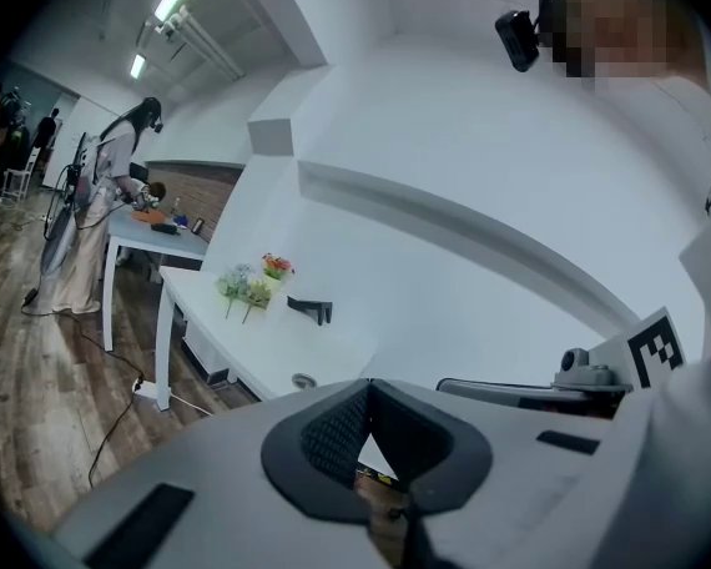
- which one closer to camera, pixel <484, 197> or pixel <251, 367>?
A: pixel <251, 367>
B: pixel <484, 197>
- A
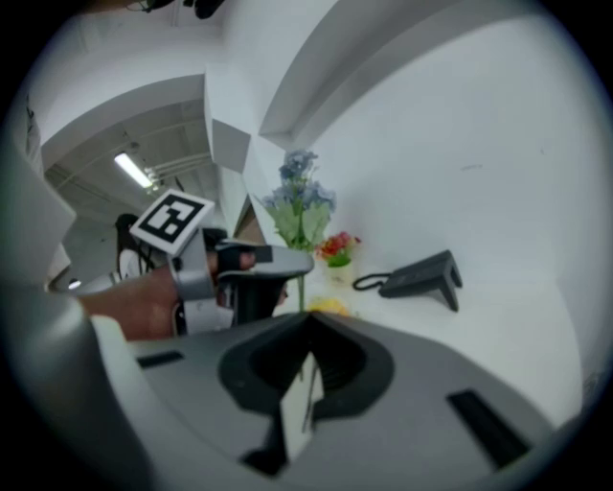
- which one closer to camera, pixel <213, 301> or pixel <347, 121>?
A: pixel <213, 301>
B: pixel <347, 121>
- A
